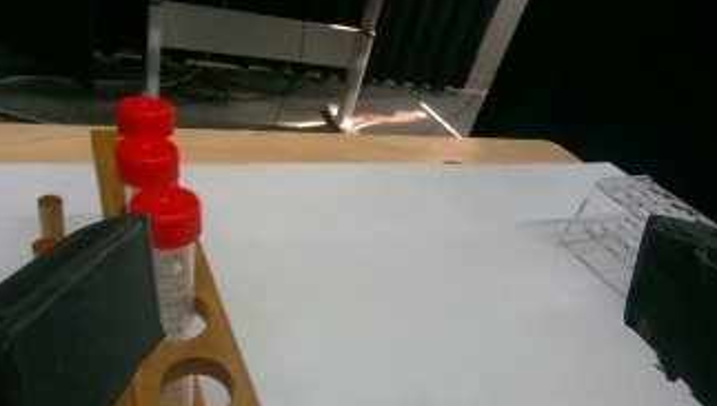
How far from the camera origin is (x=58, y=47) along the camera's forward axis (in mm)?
1458

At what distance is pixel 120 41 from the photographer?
76.58 inches

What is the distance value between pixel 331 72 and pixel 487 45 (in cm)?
93.1

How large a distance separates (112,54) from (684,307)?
226.5 cm

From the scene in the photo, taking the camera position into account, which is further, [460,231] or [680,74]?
[680,74]

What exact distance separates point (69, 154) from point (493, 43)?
8.732 ft

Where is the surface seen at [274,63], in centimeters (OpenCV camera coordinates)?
(-39.2, -64.7, 223.7)

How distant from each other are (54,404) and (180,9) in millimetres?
1695

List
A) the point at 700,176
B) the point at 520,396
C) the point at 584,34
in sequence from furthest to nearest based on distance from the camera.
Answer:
the point at 584,34 → the point at 700,176 → the point at 520,396

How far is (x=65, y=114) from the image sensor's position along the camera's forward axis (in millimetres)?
1537

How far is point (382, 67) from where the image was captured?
2468mm

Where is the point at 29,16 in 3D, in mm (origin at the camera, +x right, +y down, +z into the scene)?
(-1013, -575, 1462)

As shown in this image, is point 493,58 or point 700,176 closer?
point 700,176

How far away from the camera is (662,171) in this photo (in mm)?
1180

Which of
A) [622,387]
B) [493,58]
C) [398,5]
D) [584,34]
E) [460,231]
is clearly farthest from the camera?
[493,58]

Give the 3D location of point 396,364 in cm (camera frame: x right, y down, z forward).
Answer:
(2.2, 9.6, 28.4)

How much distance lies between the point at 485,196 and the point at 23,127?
430mm

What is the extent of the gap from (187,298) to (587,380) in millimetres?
274

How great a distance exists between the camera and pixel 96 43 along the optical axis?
6.261 feet

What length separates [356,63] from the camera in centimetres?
182.9

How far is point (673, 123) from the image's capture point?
115.2cm

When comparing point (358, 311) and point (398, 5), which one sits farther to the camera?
point (398, 5)

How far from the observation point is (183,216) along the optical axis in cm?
13.9
